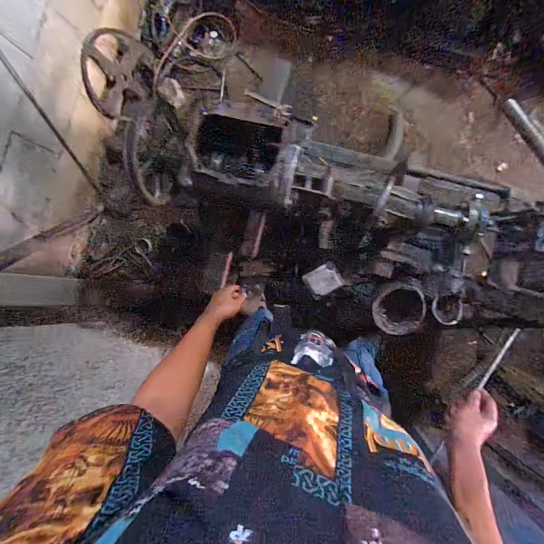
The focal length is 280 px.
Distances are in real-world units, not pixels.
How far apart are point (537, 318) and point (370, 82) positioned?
1.23m

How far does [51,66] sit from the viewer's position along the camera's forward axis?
3.296 feet

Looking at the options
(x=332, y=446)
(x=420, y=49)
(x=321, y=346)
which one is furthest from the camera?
(x=420, y=49)

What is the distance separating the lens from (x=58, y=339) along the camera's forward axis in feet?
2.83

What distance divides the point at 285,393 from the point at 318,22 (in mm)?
1596

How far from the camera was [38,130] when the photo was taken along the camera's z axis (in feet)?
3.44

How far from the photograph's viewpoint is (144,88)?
1.35 m

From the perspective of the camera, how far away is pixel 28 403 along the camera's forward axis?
2.228 feet

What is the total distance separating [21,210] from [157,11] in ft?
3.48

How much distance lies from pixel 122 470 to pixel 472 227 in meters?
0.69

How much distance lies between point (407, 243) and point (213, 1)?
1.45 metres

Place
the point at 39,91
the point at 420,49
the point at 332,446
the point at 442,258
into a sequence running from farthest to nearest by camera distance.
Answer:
the point at 420,49
the point at 39,91
the point at 442,258
the point at 332,446

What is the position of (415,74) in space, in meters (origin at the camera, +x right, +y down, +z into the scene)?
(0.663, -0.913, 1.301)

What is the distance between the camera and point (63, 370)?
0.84 meters

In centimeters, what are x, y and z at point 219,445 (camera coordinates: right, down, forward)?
(-4.4, 14.6, 23.6)

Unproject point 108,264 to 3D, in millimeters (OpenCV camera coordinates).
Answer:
(-848, -40, 1457)

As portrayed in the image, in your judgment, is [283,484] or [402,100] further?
[402,100]

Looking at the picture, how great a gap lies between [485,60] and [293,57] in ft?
2.76

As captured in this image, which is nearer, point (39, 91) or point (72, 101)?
point (39, 91)

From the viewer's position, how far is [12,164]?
99.1 cm

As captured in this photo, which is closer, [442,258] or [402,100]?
[442,258]

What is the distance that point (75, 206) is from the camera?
1261 millimetres

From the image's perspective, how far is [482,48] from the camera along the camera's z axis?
3.920 feet
